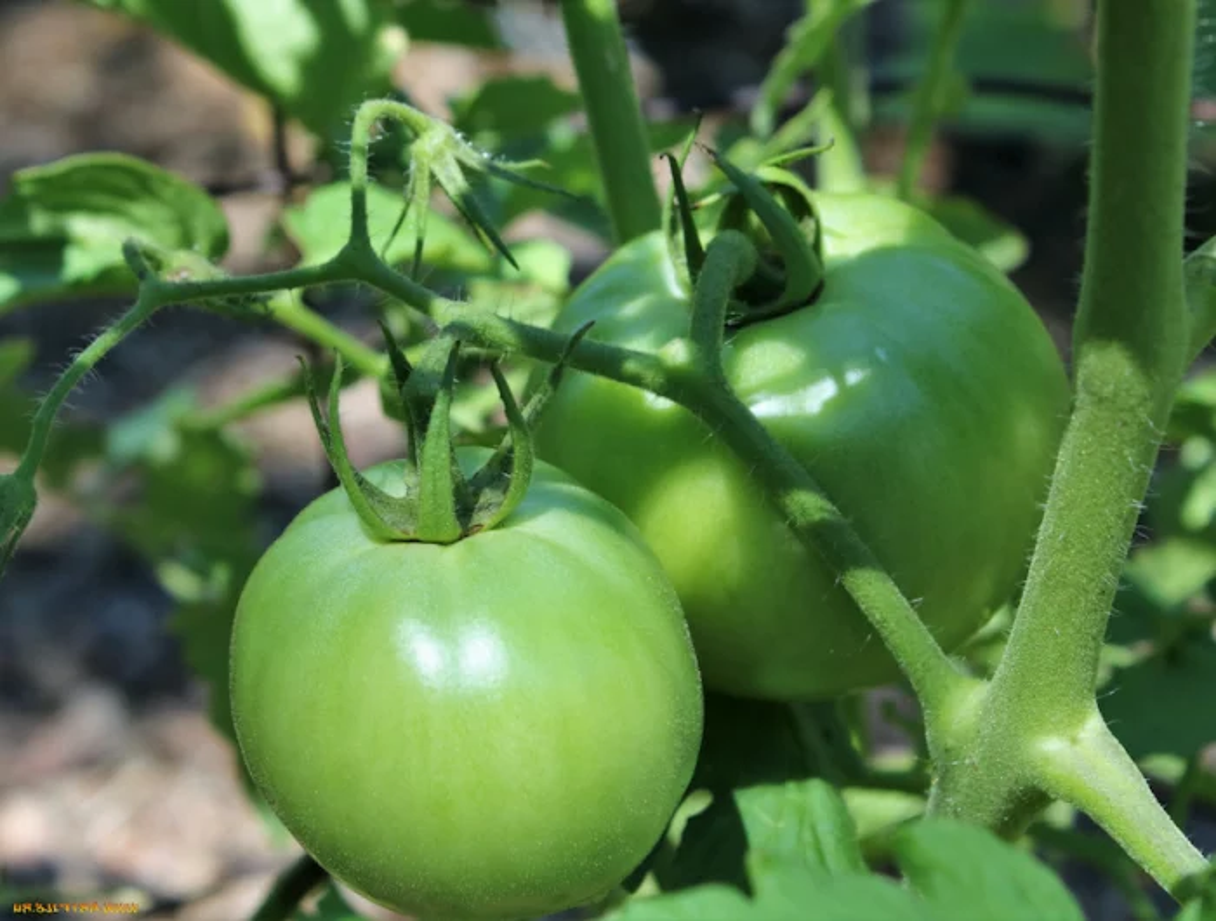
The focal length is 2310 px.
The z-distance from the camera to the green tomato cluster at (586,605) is 303 millimeters.
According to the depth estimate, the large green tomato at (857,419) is 338 millimeters from the camera.
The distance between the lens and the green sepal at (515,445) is 306 millimeters.
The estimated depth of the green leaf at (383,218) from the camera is 442 millimeters.
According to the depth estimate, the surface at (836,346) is 343 millimeters from the camera.
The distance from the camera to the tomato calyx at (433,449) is 304 millimeters.
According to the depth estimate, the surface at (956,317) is 349 millimeters from the camera.
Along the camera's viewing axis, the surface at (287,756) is 306 millimeters out.
